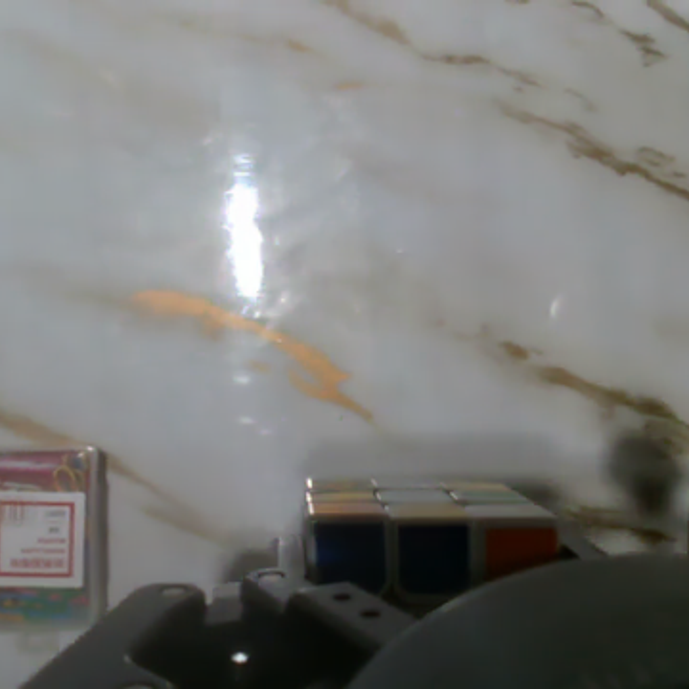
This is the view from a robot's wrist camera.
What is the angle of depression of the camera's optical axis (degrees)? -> 86
